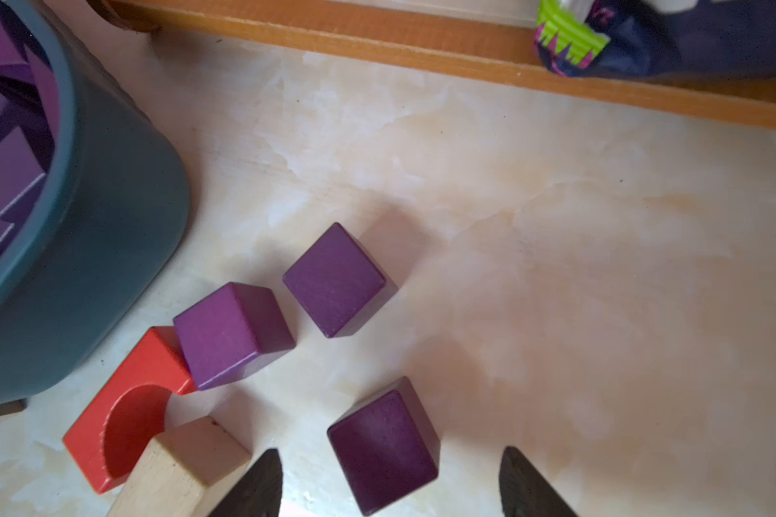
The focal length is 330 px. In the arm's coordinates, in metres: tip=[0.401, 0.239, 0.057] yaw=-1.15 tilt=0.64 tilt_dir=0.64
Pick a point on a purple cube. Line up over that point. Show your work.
Purple cube: pixel (383, 436)
Where the gripper would land: (395, 453)
Offset right in the image ≈ -0.004 m
Offset up in the image ≈ 0.005 m
Image right, in the arm's axes = (cos(yaw), sin(yaw)) = (cos(-1.15), sin(-1.15)) = (0.408, -0.913)
Image up, in the arm's axes = (-sin(yaw), cos(yaw)) = (0.913, 0.408)
Move = offset right · image right + offset up · image up = -0.004 · (0.408, -0.913) + 0.005 · (0.913, 0.408) = (0.003, 0.006) m
Target = tip + move = (0.401, 0.239) + (0.003, 0.006) = (0.404, 0.245) m
Distance to move = √(0.003² + 0.006²) = 0.007 m
Lined up before moving (within 0.02 m)? 0.007 < 0.02, so yes
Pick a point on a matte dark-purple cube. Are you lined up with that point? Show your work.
Matte dark-purple cube: pixel (234, 335)
Where the gripper would land: (395, 453)
Offset right in the image ≈ -0.061 m
Offset up in the image ≈ 0.036 m
Image right, in the arm's axes = (cos(yaw), sin(yaw)) = (cos(-1.15), sin(-1.15)) = (0.408, -0.913)
Image up, in the arm's axes = (-sin(yaw), cos(yaw)) = (0.913, 0.408)
Move = offset right · image right + offset up · image up = -0.061 · (0.408, -0.913) + 0.036 · (0.913, 0.408) = (0.008, 0.070) m
Target = tip + move = (0.401, 0.239) + (0.008, 0.070) = (0.409, 0.309) m
Distance to move = √(0.008² + 0.070²) = 0.070 m
Lined up (within 0.02 m)? 0.070 ≥ 0.02, so no
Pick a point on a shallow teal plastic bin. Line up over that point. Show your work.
Shallow teal plastic bin: pixel (101, 234)
Where the gripper would land: (395, 453)
Offset right in the image ≈ -0.102 m
Offset up in the image ≈ 0.068 m
Image right, in the arm's axes = (cos(yaw), sin(yaw)) = (cos(-1.15), sin(-1.15)) = (0.408, -0.913)
Image up, in the arm's axes = (-sin(yaw), cos(yaw)) = (0.913, 0.408)
Move = offset right · image right + offset up · image up = -0.102 · (0.408, -0.913) + 0.068 · (0.913, 0.408) = (0.020, 0.121) m
Target = tip + move = (0.401, 0.239) + (0.020, 0.121) = (0.421, 0.360) m
Distance to move = √(0.020² + 0.121²) = 0.123 m
Lined up before moving (within 0.02 m)? 0.123 ≥ 0.02, so no
